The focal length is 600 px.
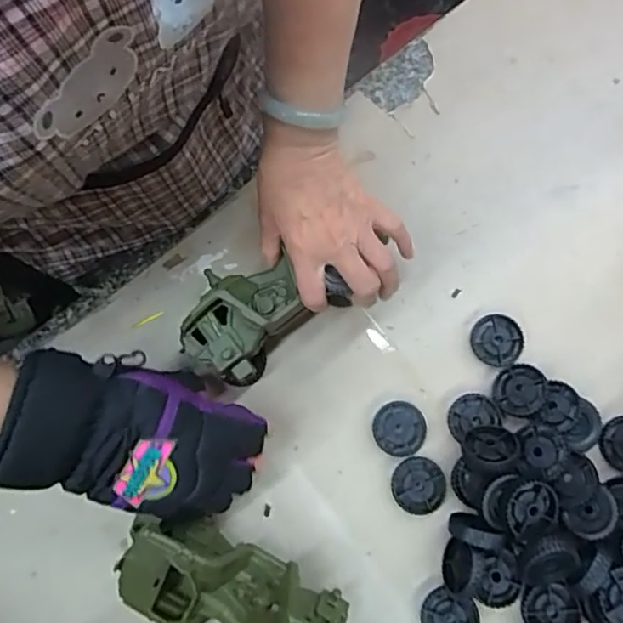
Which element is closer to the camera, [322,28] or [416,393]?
[322,28]

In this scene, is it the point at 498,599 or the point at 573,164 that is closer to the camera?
the point at 498,599

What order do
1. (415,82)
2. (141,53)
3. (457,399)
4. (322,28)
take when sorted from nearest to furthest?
(141,53) → (322,28) → (457,399) → (415,82)

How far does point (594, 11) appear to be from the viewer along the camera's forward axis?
58.0 cm

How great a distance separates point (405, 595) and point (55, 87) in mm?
453

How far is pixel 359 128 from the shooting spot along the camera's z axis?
0.572 metres

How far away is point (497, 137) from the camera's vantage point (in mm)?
563

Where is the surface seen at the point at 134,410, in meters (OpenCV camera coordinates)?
(-0.121, 0.067, 0.423)

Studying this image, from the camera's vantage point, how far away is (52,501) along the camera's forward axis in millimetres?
538

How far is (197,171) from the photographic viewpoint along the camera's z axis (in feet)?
1.570

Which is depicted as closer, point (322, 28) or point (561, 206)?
point (322, 28)

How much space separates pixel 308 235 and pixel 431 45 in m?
0.278

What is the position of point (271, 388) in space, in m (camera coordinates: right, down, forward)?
(-0.034, 0.066, 0.537)

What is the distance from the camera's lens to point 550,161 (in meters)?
0.558

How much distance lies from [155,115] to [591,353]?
0.402 metres

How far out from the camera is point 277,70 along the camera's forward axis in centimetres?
40.8

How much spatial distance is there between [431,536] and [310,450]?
0.120m

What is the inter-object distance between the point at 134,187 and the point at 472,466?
33.6 cm

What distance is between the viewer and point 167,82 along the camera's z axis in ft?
1.012

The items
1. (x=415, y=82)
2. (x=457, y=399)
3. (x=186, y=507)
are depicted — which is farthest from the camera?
(x=415, y=82)

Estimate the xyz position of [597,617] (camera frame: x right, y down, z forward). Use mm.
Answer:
(222, 235, 483)

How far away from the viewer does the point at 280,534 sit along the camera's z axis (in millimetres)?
521

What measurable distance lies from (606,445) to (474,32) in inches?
16.04
